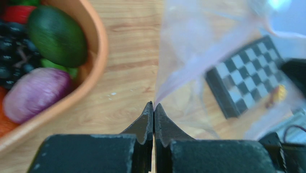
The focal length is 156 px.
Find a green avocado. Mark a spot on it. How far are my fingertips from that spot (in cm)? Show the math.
Where the fingertips would meet: at (154, 106), depth ≈ 14.9 cm
Green avocado: at (57, 36), depth ≈ 16.4 cm
Forward = object depth − fingertip depth = 16.4 − 14.9 = 1.5 cm
Right of the fingertips ≈ -10.2 cm
Down from the fingertips ≈ -7.2 cm
Total distance = √(forward² + right² + down²) = √(1.5² + (-10.2)² + (-7.2)²) = 12.6 cm
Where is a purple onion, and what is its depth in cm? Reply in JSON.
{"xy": [36, 90], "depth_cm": 16.3}
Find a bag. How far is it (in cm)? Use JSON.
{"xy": [202, 54], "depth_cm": 45.1}
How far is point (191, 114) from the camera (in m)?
0.384
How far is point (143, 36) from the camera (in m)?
0.382
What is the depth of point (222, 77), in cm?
40.2
